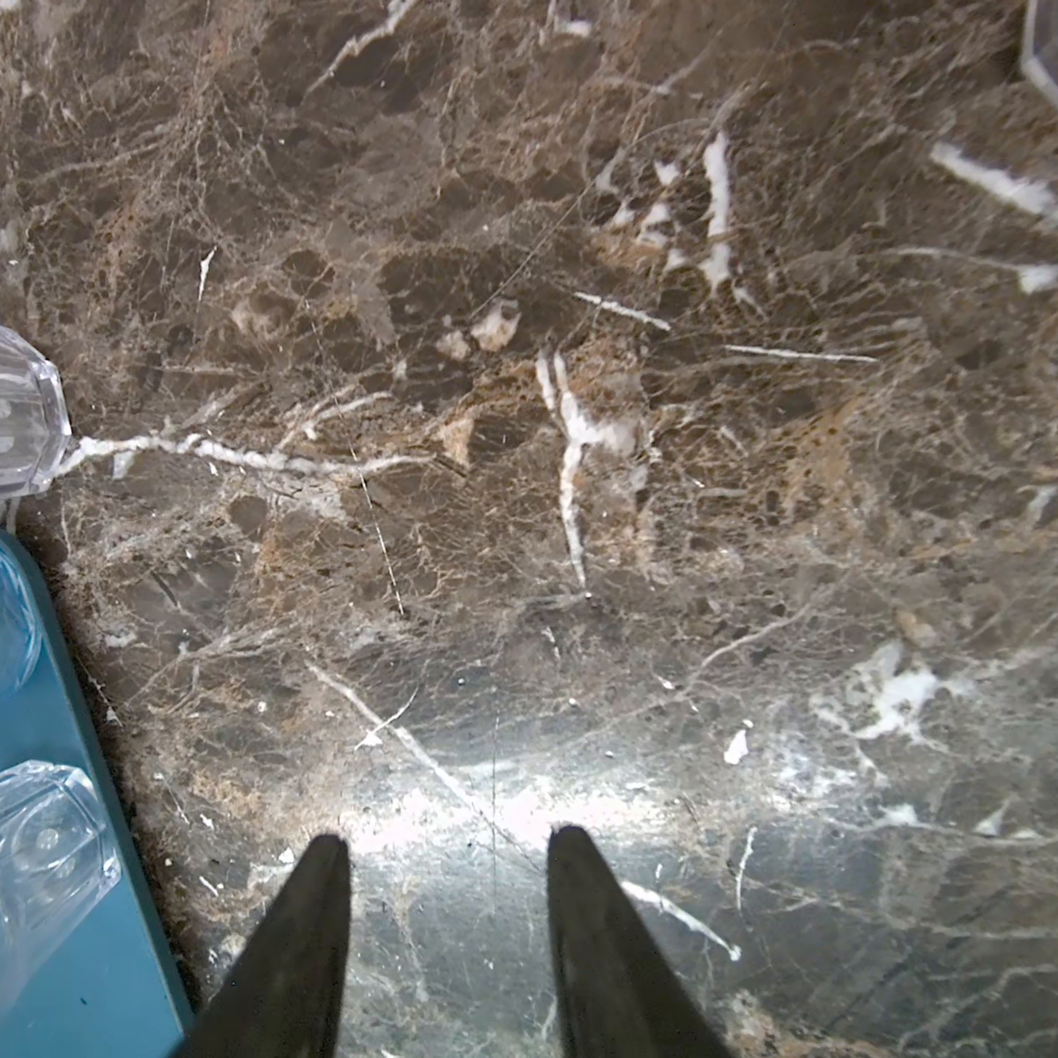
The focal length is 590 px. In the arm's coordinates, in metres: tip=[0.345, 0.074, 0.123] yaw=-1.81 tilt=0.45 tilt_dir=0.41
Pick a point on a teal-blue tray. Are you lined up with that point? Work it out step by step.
Teal-blue tray: at (100, 1001)
Spot straight below the gripper: (536, 647)
Gap right in the picture ≈ -0.194 m
Gap up in the picture ≈ -0.169 m
Picture right, in the arm's axes = (cos(yaw), sin(yaw)) = (cos(-1.81), sin(-1.81)) = (-0.237, -0.972)
Picture up, in the arm's axes = (-sin(yaw), cos(yaw)) = (0.972, -0.237)
Move = gap right * picture right + gap up * picture up = -0.194 * (-0.237, -0.972) + (-0.169) * (0.972, -0.237) = (-0.118, 0.229) m
New position = tip + move = (0.345, 0.074) + (-0.118, 0.229) = (0.227, 0.303) m
Distance to move = sqrt((-0.118)^2 + 0.229^2) = 0.258 m
Lined up (within 0.02 m)? 0.258 >= 0.02, so no
